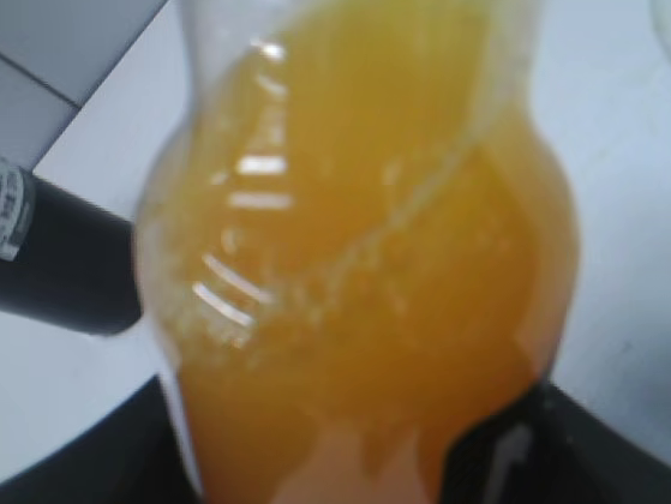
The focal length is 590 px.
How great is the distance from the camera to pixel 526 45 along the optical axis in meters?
0.239

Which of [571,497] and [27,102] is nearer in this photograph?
[571,497]

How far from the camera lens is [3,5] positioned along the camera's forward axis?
13.77 inches

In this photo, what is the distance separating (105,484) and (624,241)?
171 mm

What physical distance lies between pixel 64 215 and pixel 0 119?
7.20 inches

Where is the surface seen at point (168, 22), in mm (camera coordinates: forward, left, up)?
(384, 110, 151)

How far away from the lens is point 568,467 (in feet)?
0.253

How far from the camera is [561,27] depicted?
0.754ft

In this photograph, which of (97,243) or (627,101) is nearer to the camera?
(627,101)

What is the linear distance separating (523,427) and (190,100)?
0.293 metres

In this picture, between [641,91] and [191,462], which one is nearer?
[191,462]

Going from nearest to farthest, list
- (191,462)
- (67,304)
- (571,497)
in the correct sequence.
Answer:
(571,497) < (191,462) < (67,304)

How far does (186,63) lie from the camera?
35.4 cm

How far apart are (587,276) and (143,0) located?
34.3cm

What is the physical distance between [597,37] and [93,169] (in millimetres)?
291

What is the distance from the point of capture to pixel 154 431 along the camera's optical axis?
84 millimetres

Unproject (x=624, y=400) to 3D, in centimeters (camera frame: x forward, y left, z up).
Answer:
(17.4, -8.3, -4.3)

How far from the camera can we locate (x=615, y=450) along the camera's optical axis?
80 mm

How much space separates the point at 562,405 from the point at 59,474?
0.232 ft

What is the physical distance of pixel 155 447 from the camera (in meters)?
0.081

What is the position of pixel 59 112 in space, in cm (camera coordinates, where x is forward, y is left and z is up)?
(40.6, 19.0, 9.7)

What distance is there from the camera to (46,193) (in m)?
0.250

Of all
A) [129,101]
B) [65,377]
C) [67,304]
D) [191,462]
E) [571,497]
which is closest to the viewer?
[571,497]
